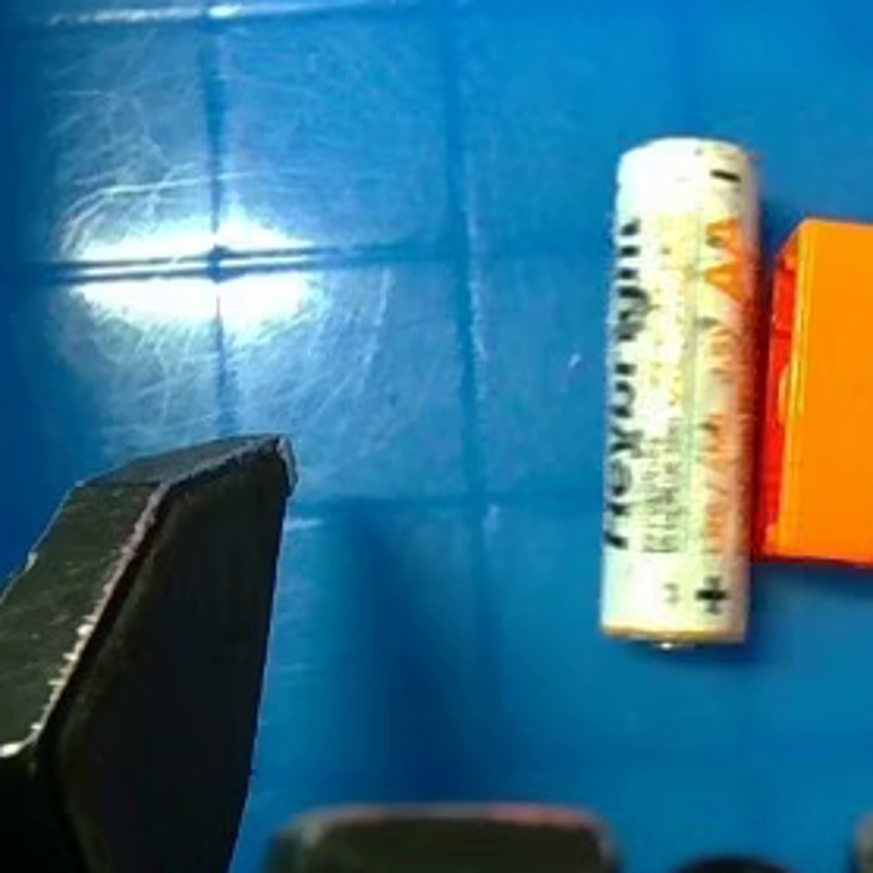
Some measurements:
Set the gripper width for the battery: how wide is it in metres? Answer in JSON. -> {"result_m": 0.012}
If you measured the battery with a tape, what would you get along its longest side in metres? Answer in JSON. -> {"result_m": 0.045}
